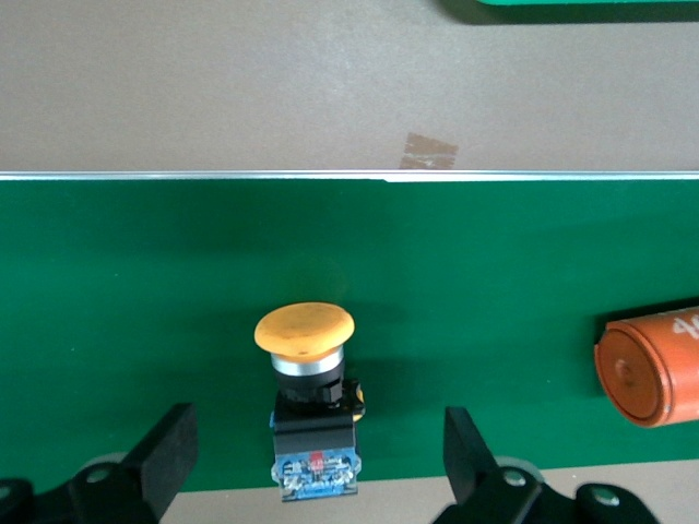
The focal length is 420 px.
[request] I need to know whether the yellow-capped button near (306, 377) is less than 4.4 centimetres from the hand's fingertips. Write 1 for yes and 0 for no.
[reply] 1
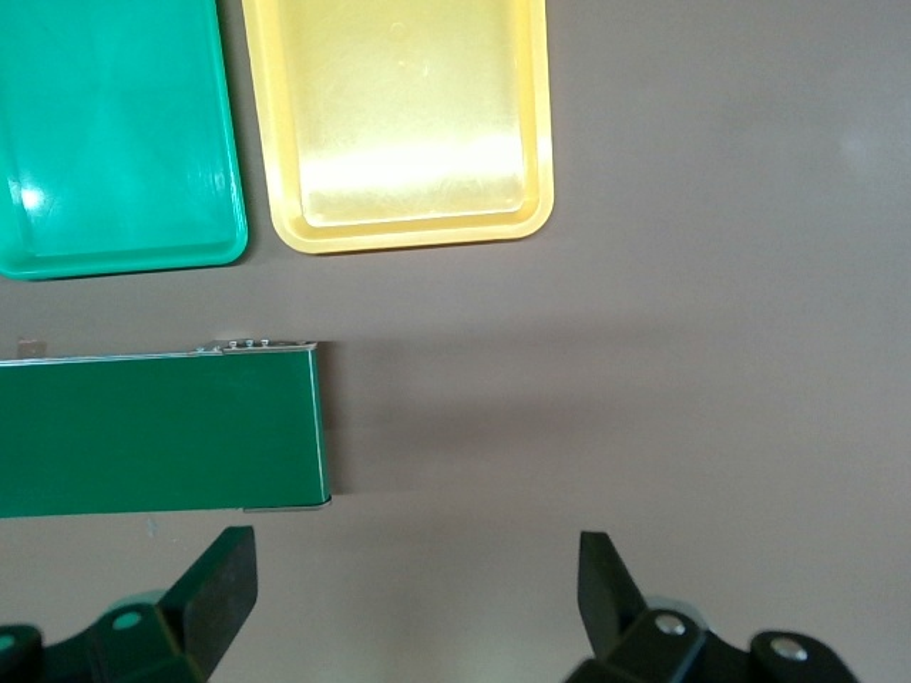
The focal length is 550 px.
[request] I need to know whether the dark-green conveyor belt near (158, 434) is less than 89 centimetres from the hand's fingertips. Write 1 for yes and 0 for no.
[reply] 1
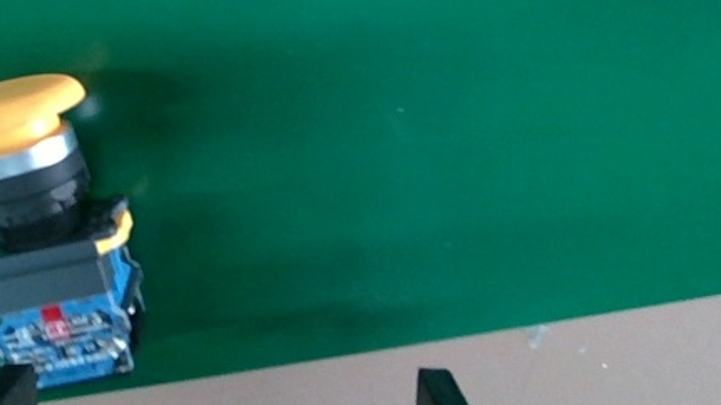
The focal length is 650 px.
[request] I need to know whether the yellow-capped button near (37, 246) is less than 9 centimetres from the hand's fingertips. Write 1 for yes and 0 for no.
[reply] 1
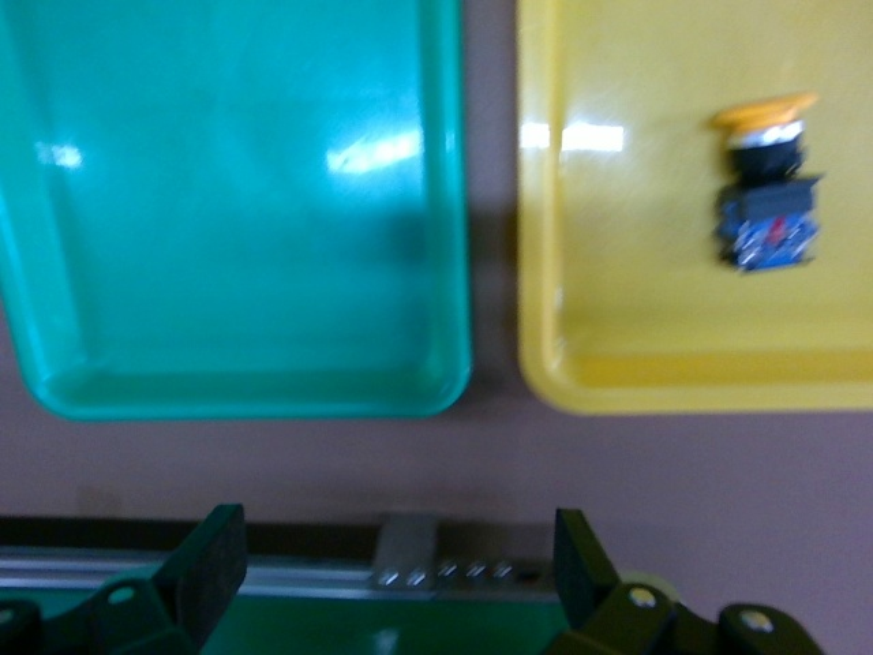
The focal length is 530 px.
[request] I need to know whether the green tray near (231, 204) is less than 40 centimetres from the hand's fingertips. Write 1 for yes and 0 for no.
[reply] 1
